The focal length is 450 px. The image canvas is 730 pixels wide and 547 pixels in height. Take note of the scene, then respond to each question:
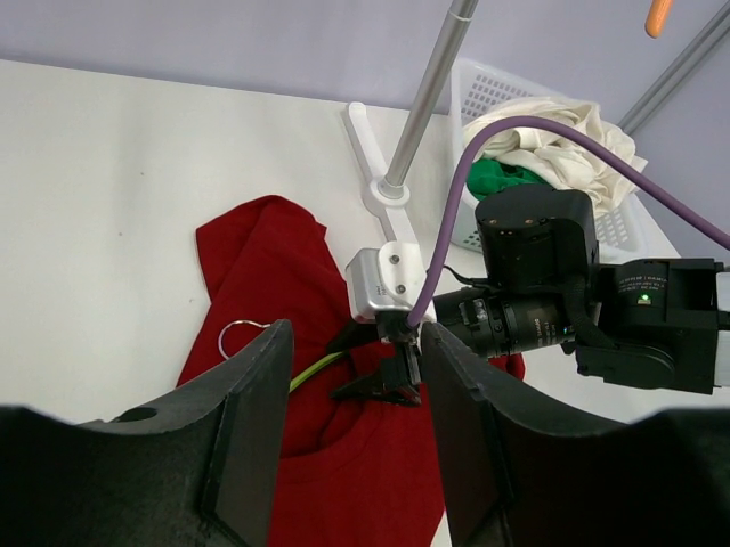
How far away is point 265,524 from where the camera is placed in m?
0.11

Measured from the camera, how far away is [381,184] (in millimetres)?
575

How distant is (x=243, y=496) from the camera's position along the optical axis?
87 millimetres

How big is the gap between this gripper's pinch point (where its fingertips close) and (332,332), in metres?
0.30

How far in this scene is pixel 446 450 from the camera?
0.364ft

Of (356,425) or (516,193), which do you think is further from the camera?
(356,425)

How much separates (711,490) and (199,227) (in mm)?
512

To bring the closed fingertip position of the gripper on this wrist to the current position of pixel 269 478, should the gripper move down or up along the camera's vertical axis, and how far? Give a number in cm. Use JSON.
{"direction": "down", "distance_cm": 3.1}

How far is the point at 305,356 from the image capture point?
0.43 m

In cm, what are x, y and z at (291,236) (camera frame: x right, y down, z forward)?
(-8.2, -4.5, 48.8)

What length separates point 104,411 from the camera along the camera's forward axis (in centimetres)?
36.1

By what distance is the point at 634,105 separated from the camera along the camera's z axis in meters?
0.88

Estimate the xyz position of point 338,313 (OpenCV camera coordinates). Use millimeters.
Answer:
(-29, 37, 459)

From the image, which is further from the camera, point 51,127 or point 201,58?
point 201,58

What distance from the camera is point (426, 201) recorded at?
0.63 metres

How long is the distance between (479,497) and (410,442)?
1.100 ft

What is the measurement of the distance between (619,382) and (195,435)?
0.29m

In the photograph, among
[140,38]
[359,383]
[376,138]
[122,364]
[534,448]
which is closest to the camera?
[534,448]

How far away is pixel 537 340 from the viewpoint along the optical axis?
296 mm

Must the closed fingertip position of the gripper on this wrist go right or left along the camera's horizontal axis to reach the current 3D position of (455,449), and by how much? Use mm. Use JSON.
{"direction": "right", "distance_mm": 22}

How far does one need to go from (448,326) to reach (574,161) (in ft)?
1.30

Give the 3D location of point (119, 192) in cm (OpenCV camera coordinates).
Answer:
(-27.4, -9.5, 48.8)

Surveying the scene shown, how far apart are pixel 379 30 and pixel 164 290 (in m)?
0.47

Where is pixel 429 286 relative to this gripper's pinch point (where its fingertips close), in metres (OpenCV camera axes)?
(0.038, -0.014, 0.107)

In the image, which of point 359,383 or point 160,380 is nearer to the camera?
point 359,383

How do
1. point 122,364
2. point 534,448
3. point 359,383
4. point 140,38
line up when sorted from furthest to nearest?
point 140,38 → point 122,364 → point 359,383 → point 534,448

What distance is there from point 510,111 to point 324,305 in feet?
1.33
